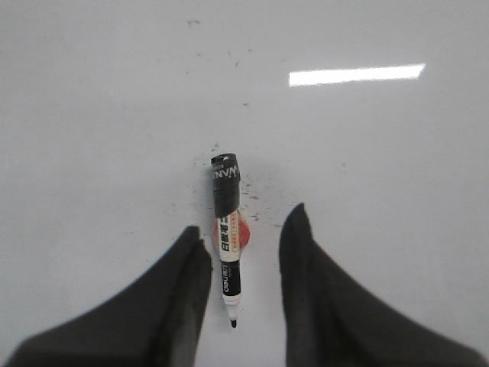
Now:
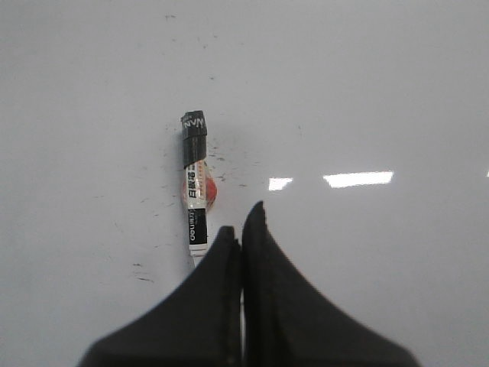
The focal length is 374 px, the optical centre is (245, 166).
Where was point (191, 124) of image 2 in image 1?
[223, 174]
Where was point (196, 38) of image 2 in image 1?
[227, 53]
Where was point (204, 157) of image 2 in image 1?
[237, 206]
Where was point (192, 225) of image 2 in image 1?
[225, 277]
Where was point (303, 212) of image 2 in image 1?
[342, 254]
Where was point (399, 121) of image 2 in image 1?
[464, 159]
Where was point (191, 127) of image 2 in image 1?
[223, 178]
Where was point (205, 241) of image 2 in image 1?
[238, 293]
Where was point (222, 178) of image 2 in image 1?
[256, 217]
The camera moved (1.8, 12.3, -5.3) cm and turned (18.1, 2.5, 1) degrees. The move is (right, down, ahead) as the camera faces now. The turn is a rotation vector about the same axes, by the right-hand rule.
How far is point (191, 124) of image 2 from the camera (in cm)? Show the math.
Match in image 1: (223, 174)
Lens distortion: small
Without the rotation = (223, 174) rotated by (-18.1, -2.5, -1) degrees = (206, 298)
Disparity in y = 298 − 124 = 174 px
Pixels from centre = 298 − 166 = 132 px
Depth = (focal length × move down − pixels from centre × move ahead) / disparity = (374 × 12.3 − 132 × (-5.3)) / 174 = (4600.2 − (-699.6)) / 174 = 5299.8 / 174 = 30.5 cm
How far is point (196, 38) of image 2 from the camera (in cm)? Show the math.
Match in image 1: (227, 53)
Lens distortion: small
Without the rotation = (227, 53) rotated by (-18.1, -2.5, -1) degrees = (211, 175)
Disparity in y = 175 − 38 = 137 px
Pixels from centre = 175 − 166 = 9 px
Depth = (focal length × move down − pixels from centre × move ahead) / disparity = (374 × 12.3 − 9 × (-5.3)) / 137 = (4600.2 − (-47.7)) / 137 = 4647.9 / 137 = 33.9 cm
